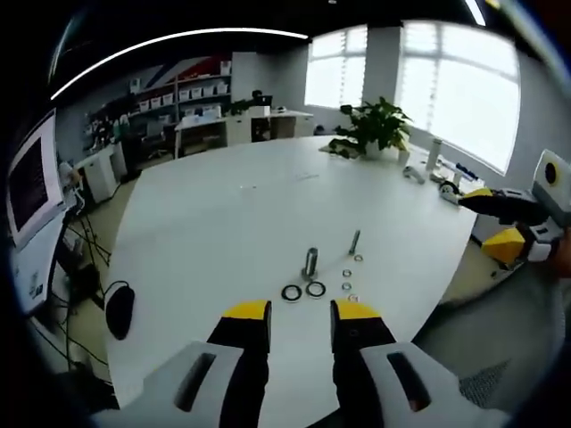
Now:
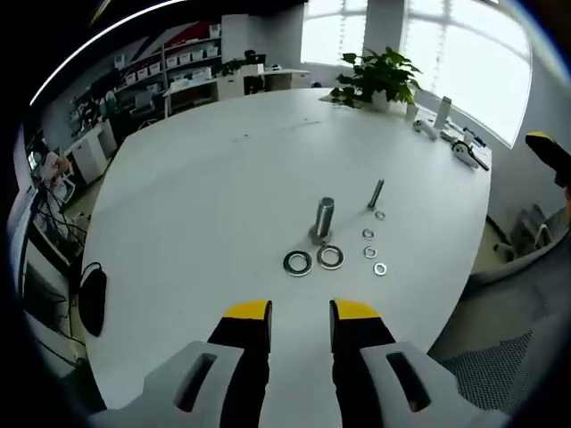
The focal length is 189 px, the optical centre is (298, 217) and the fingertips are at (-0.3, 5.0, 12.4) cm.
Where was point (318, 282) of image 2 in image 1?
[306, 307]
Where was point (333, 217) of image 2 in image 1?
[317, 262]
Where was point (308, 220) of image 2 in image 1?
[299, 263]
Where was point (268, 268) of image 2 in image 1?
[268, 295]
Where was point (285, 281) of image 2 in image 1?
[281, 306]
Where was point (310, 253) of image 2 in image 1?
[300, 287]
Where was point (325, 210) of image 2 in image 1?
[311, 257]
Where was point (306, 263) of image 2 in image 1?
[298, 293]
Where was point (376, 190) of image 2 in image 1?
[354, 239]
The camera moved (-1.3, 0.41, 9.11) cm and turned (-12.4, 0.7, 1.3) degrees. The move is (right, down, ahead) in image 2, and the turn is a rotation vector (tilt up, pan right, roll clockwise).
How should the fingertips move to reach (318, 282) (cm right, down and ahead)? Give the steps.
Match in image 1: (306, 307)
Lens distortion: too large to triangulate
Estimated depth ~ 21.6 cm
Right of the camera ~ 2.3 cm
Down from the camera ~ 7.8 cm
Offset = (right, down, depth) - fingertips = (2.3, 7.8, 21.6) - (-0.3, 5.0, 12.4) = (2.6, 2.8, 9.2) cm
Would closing now pinch that exact spot? no
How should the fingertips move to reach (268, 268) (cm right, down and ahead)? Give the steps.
Match in image 1: (268, 295)
Lens distortion: too large to triangulate
Estimated depth ~ 22.5 cm
Right of the camera ~ -3.7 cm
Down from the camera ~ 6.4 cm
Offset = (right, down, depth) - fingertips = (-3.7, 6.4, 22.5) - (-0.3, 5.0, 12.4) = (-3.4, 1.4, 10.1) cm
Would closing now pinch that exact spot? no
